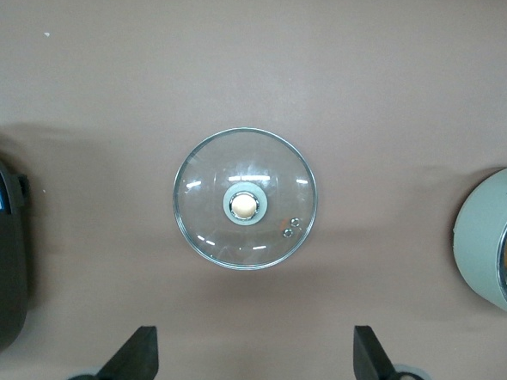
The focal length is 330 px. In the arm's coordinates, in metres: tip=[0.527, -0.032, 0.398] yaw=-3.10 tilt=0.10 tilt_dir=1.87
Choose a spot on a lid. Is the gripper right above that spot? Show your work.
Lid: at (245, 190)
Where the gripper would land: (265, 204)
Offset right in the picture ≈ -0.031 m
Offset up in the picture ≈ 0.022 m
Picture right, in the arm's axes = (cos(yaw), sin(yaw)) = (cos(-3.10), sin(-3.10)) = (-0.999, -0.042)
Picture up, in the arm's axes = (-sin(yaw), cos(yaw)) = (0.042, -0.999)
Move = offset right × picture right + offset up × picture up = -0.031 × (-0.999, -0.042) + 0.022 × (0.042, -0.999) = (0.032, -0.021) m
Target = tip + move = (0.527, -0.032) + (0.032, -0.021) = (0.559, -0.053) m
Distance to move = √(0.032² + (-0.021)²) = 0.038 m
Lined up (within 0.02 m)? 0.038 ≥ 0.02, so no
